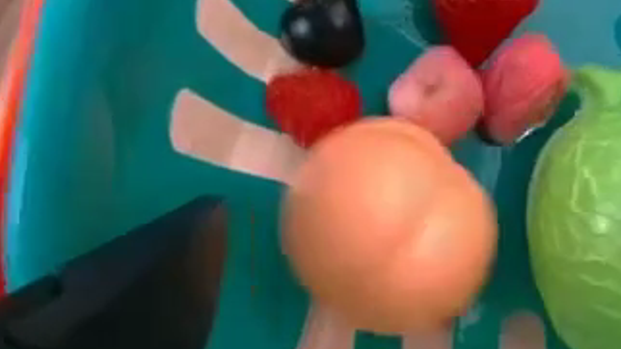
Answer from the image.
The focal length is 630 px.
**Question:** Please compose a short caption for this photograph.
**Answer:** Colorful fruit-like items on a teal surface

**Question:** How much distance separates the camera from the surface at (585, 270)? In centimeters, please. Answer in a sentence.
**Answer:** In camera coordinates, the surface at (585, 270) has a depth of 13.1 centimeters.

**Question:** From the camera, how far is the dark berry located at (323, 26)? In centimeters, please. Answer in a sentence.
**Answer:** The depth of the dark berry located at (323, 26) is 17.0 centimeters.

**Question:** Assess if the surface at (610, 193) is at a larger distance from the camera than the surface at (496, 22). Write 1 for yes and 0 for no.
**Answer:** 0

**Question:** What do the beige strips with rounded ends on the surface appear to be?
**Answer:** Adhesive bandages

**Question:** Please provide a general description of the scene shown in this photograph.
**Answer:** The photograph is a close view of a teal surface with a raised, curved edge, on which several fruit-like items in orange, red, pink, black and green are gathered. Several beige strips resembling adhesive bandages are stuck to the surface. A dark gripper tip extends into view from the lower left.

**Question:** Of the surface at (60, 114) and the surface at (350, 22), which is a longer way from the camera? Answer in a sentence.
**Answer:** Of the surface at (60, 114) and the surface at (350, 22), the one farther from the camera is the surface at (350, 22).

